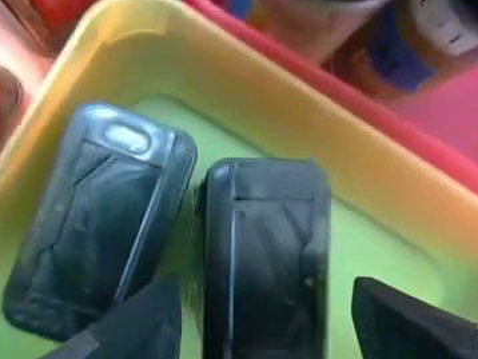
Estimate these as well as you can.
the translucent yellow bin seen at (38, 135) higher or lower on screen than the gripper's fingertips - Higher.
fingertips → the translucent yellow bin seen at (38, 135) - 0.076 m.
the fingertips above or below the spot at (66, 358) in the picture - Above.
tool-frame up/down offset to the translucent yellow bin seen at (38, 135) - Up: 0.035 m.
